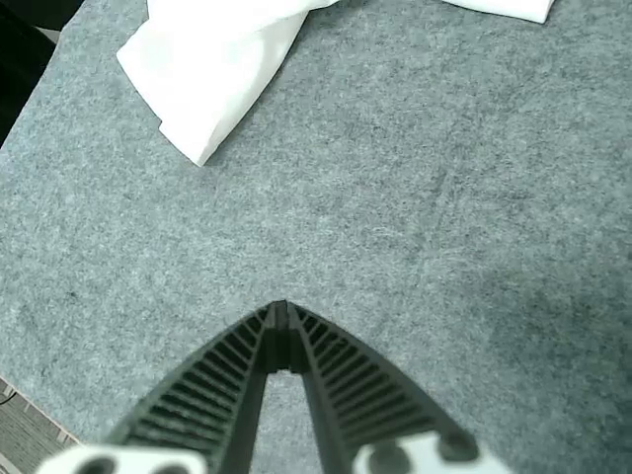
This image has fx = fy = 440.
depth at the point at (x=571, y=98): 25.0 cm.
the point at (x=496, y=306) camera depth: 23.2 cm.
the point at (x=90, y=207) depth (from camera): 34.4 cm.
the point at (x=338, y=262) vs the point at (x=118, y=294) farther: The point at (x=118, y=294).
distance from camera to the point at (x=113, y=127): 36.1 cm.
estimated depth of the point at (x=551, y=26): 26.6 cm.
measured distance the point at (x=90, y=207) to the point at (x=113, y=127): 6.9 cm.
